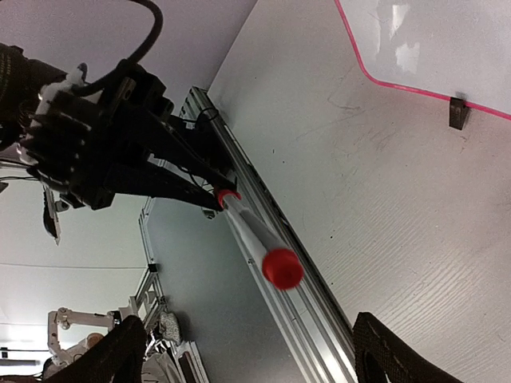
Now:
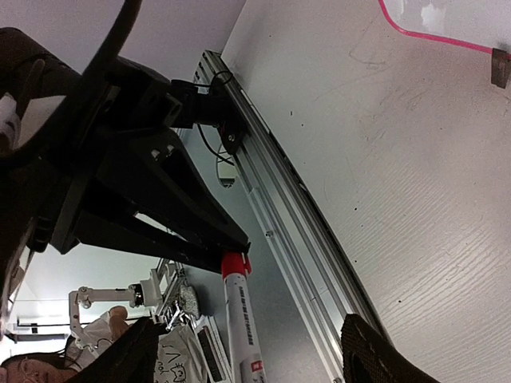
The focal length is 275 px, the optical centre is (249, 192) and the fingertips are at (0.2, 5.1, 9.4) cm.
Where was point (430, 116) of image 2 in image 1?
[397, 155]
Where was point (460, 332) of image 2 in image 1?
[429, 339]
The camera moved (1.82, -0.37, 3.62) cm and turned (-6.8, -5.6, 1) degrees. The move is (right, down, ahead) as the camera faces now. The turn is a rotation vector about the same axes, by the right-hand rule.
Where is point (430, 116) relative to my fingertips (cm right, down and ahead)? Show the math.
In image 1: (397, 155)
Lens distortion: too large to triangulate
Estimated depth ~ 22.3 cm
Right of the camera ~ 17.8 cm
Down from the camera ~ -7.4 cm
Offset = (right, down, depth) - fingertips = (17.8, -7.4, 22.3) - (0.2, 5.1, 9.4) = (17.6, -12.5, 12.9) cm
If I closed now, would that point be between the fingertips? no
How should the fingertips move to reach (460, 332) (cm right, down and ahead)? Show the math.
In image 1: (429, 339)
Lens distortion: significant, but it mostly cancels in the depth
Corrected for the turn = (429, 339) rotated by (6.8, 5.6, -1) degrees = (461, 305)
Disparity in y = 305 - 332 = -27 px
Pixels from centre = 305 - 192 = 113 px
Depth = (focal length * move down - pixels from centre * move ahead) / disparity = (275 * (-0.37) - 113 * 3.62) / (-27) = (-101.75 - 409.06) / (-27) = -510.81 / (-27) = 18.9 cm
Right of the camera ~ 20.6 cm
Down from the camera ~ 13.7 cm
Offset = (right, down, depth) - fingertips = (20.6, 13.7, 18.9) - (0.2, 5.1, 9.4) = (20.4, 8.6, 9.5) cm
If I closed now, would that point be between the fingertips? no
